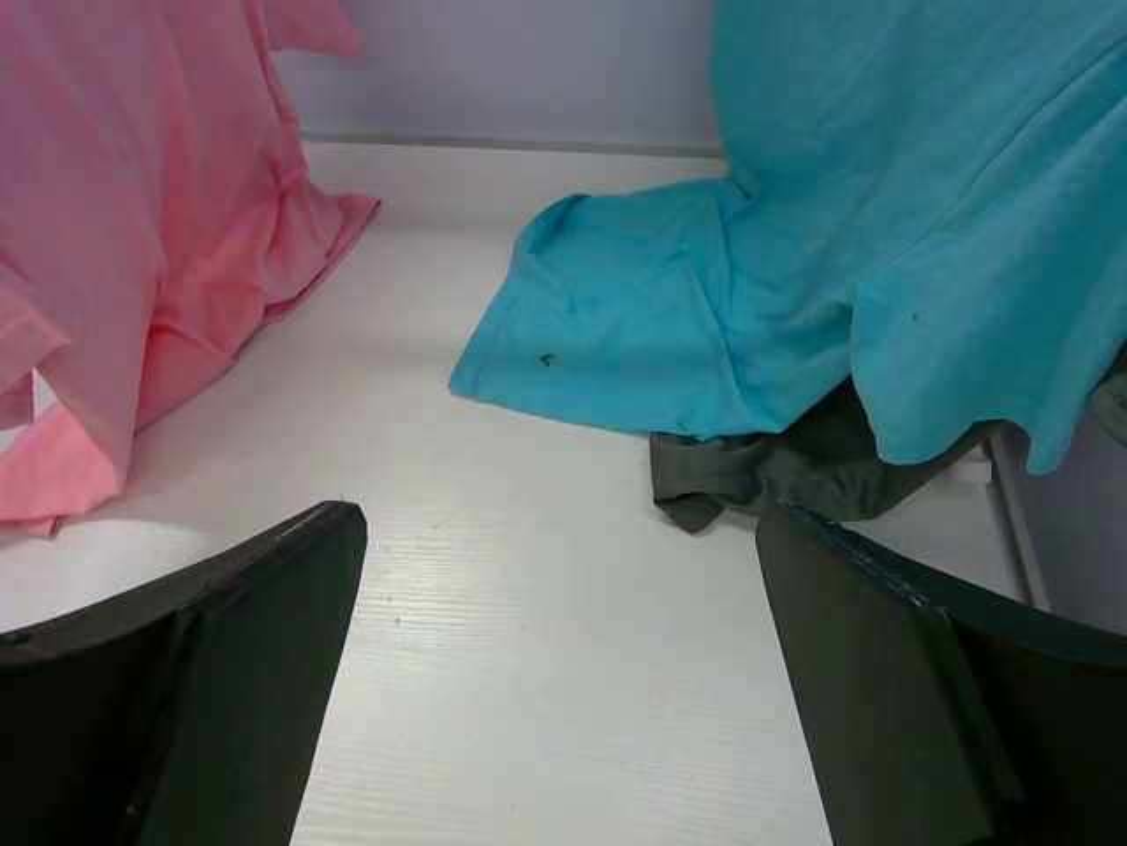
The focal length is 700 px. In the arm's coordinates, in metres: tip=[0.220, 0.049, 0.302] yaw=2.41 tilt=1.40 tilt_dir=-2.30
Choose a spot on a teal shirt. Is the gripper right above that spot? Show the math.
Teal shirt: at (846, 231)
Spot straight below the gripper: (571, 724)
Offset right in the picture: about 0.176 m
Offset up in the picture: about 0.267 m
Picture right, in the arm's axes = (cos(yaw), sin(yaw)) = (cos(2.41), sin(2.41)) = (-0.744, 0.668)
Picture up, in the arm's axes = (-sin(yaw), cos(yaw)) = (-0.668, -0.744)
Move = offset right * picture right + offset up * picture up = 0.176 * (-0.744, 0.668) + 0.267 * (-0.668, -0.744) = (-0.309, -0.081) m
Target = tip + move = (0.220, 0.049) + (-0.309, -0.081) = (-0.089, -0.032) m
Length of the move = sqrt((-0.309)^2 + (-0.081)^2) = 0.319 m
Lined up (within 0.02 m)? 0.319 >= 0.02, so no
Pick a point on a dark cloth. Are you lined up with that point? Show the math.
Dark cloth: at (775, 466)
Spot straight below the gripper: (571, 724)
Offset right in the picture: about 0.141 m
Offset up in the picture: about 0.159 m
Picture right, in the arm's axes = (cos(yaw), sin(yaw)) = (cos(2.41), sin(2.41)) = (-0.744, 0.668)
Picture up, in the arm's axes = (-sin(yaw), cos(yaw)) = (-0.668, -0.744)
Move = offset right * picture right + offset up * picture up = 0.141 * (-0.744, 0.668) + 0.159 * (-0.668, -0.744) = (-0.211, -0.024) m
Target = tip + move = (0.220, 0.049) + (-0.211, -0.024) = (0.009, 0.025) m
Length of the move = sqrt((-0.211)^2 + (-0.024)^2) = 0.212 m
Lined up (within 0.02 m)? 0.212 >= 0.02, so no
